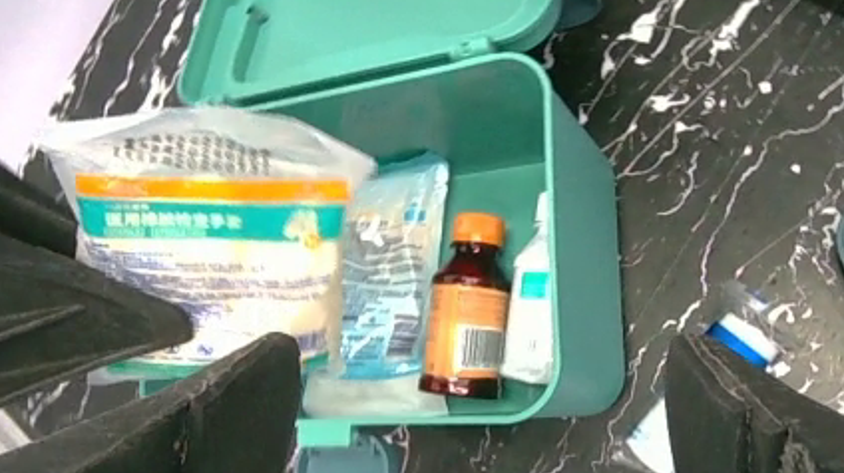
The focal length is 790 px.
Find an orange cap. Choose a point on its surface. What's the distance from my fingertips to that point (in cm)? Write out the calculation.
Where the fingertips would meet: at (480, 348), depth ≈ 14.9 cm
Orange cap: at (478, 229), depth ≈ 42.4 cm
Ahead = object depth - fingertip depth = 42.4 - 14.9 = 27.5 cm
Right of the fingertips ≈ -1.6 cm
Down from the fingertips ≈ -3.3 cm
Total distance = sqrt(ahead^2 + right^2 + down^2) = sqrt(27.5^2 + (-1.6)^2 + (-3.3)^2) = 27.7 cm
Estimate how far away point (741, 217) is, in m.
0.410
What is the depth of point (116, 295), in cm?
24.7
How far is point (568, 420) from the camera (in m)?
0.424
